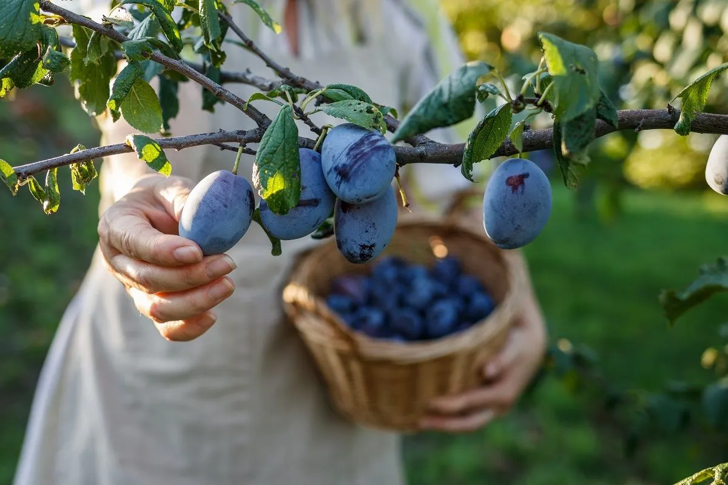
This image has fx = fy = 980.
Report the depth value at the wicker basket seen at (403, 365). 96.5 cm
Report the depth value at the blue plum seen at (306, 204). 51.9 cm
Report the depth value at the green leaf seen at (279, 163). 49.3 cm
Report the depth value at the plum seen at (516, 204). 54.9 cm
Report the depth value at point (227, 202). 52.3 cm
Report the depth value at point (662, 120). 51.4 cm
